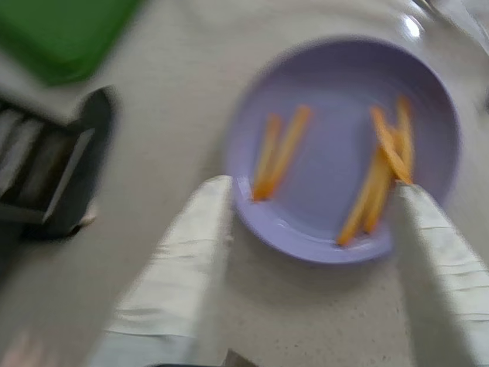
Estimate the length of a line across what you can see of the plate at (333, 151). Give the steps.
True span ≈ 19.3 cm
Edge pixels: (226, 151), (458, 151)
Span in pixels = 458 − 226 = 232 px
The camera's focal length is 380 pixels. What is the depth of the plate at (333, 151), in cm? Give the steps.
Depth = focal length × true span ÷ span in pixels = 380 × 19.3 ÷ 232 = 31.6 cm
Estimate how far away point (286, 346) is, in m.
0.32
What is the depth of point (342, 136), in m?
0.33
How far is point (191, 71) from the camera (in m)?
0.39
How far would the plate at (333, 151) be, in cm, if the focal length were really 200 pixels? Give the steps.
Depth = focal length × true span ÷ span in pixels = 200 × 19.3 ÷ 232 = 16.6 cm
